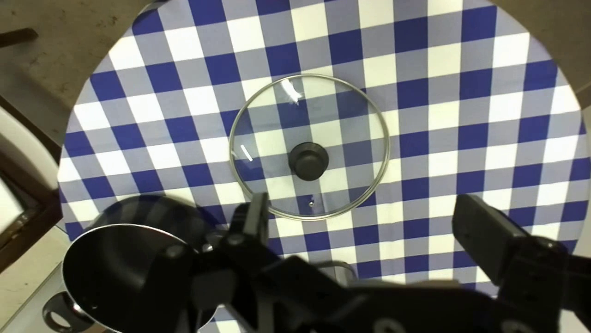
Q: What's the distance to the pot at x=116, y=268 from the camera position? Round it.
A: 61 centimeters
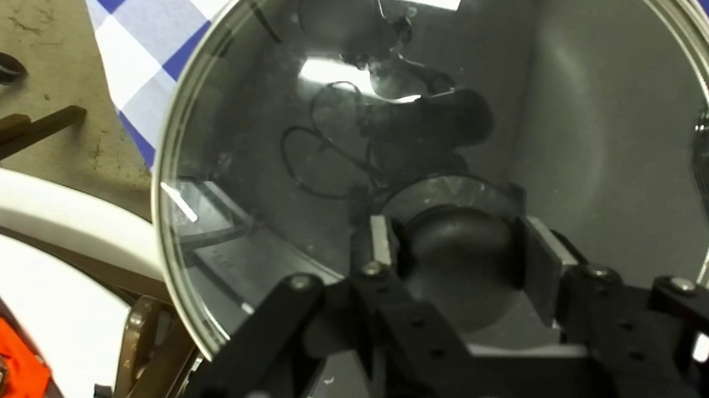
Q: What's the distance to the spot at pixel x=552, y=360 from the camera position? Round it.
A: 9 centimeters
